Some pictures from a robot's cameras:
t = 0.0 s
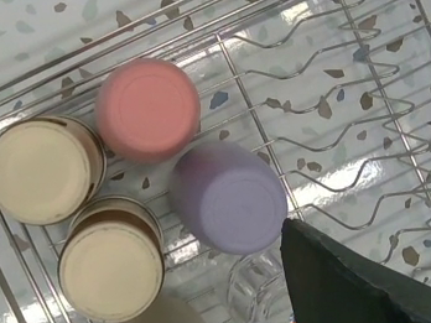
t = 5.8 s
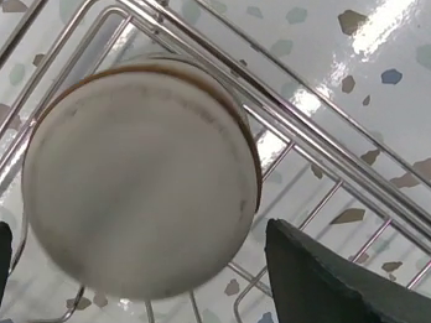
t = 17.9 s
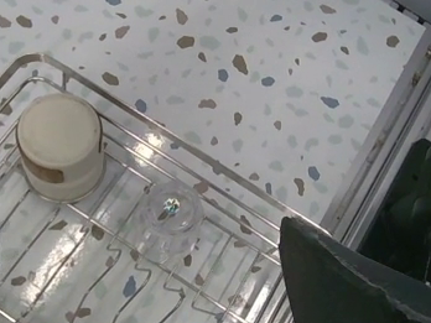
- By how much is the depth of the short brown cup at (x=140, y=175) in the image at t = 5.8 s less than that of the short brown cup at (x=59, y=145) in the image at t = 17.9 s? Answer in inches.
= 9.7
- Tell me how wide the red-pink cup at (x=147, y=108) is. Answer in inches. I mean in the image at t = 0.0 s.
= 2.4
